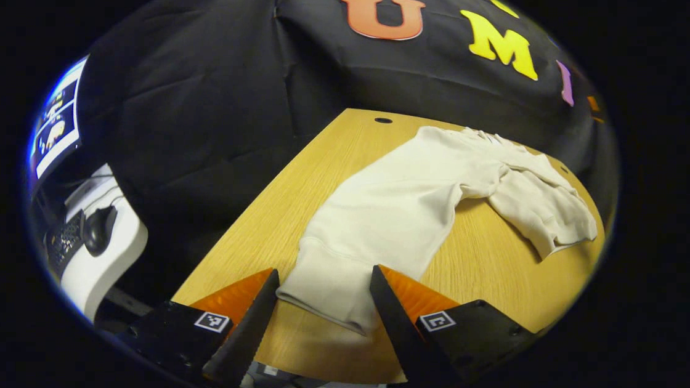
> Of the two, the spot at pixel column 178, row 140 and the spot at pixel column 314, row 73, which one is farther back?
the spot at pixel column 314, row 73
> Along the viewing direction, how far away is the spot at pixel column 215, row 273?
approx. 5.1in
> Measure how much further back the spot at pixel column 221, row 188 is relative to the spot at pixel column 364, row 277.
approx. 19.0in
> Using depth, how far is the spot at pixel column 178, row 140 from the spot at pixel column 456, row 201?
approx. 27.4in
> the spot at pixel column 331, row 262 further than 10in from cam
no
